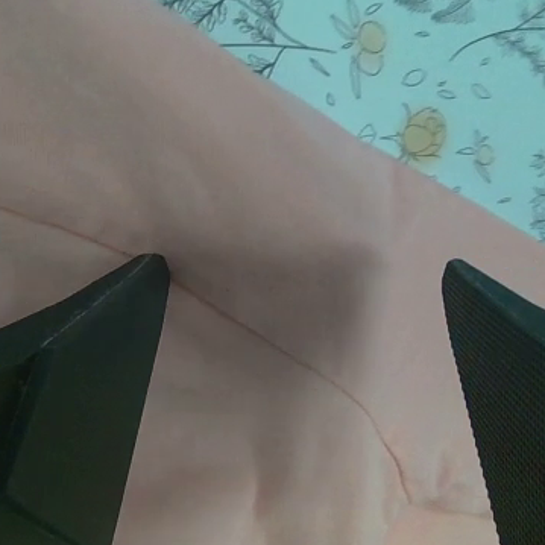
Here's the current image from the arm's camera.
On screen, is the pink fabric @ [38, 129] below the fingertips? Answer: No.
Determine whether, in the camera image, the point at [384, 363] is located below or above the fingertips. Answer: Below.
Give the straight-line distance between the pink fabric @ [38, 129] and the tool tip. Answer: 0.07 metres.
